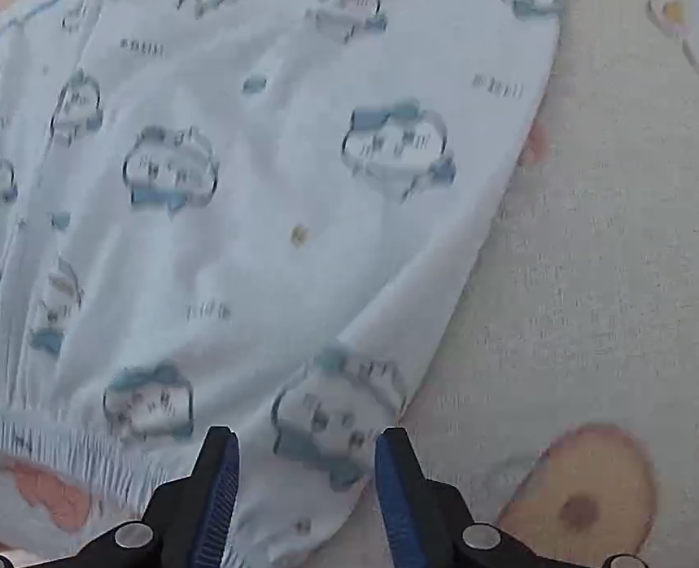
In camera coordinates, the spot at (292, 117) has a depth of 166 mm.
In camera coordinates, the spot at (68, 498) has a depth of 152 mm.
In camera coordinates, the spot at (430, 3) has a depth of 167 mm.
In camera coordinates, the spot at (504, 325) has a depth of 133 mm.
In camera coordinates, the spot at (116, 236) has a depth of 170 mm.
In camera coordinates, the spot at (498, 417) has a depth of 128 mm.
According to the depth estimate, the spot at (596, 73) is 144 mm from the camera.
